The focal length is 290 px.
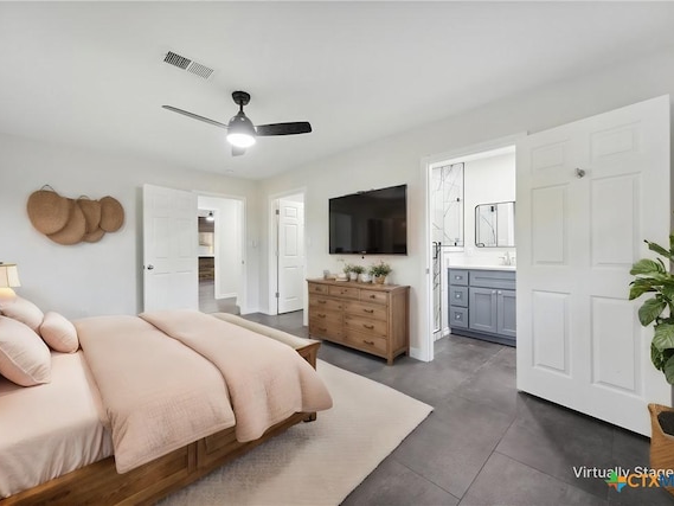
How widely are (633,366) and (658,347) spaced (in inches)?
27.2

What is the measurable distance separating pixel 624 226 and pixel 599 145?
23.2 inches

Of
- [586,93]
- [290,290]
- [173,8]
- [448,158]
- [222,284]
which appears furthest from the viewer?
[222,284]

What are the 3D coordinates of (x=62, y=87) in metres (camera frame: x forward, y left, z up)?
(2.28, 2.22, 1.34)

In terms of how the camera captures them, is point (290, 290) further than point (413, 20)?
Yes

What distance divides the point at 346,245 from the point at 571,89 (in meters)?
2.59

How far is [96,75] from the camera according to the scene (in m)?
2.14

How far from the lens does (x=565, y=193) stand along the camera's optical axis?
225cm

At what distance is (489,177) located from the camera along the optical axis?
4.38 m

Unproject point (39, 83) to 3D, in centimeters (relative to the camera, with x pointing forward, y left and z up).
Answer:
(223, 235, 134)

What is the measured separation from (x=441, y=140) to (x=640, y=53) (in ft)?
4.64

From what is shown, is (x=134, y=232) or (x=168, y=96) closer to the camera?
(x=168, y=96)

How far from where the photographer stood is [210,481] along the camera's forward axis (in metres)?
1.54

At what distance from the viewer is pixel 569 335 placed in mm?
2247

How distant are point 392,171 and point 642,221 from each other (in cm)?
215

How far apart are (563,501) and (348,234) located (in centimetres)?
297

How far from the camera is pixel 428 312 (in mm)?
3215

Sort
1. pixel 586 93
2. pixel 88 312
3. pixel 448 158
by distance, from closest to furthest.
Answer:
pixel 586 93, pixel 448 158, pixel 88 312

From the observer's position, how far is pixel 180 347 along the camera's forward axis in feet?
5.86

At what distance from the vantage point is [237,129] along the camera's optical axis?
2347 millimetres

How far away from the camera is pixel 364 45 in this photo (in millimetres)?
1901

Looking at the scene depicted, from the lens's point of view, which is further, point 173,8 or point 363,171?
point 363,171

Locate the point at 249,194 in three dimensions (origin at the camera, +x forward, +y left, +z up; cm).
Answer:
(542, 166, 109)
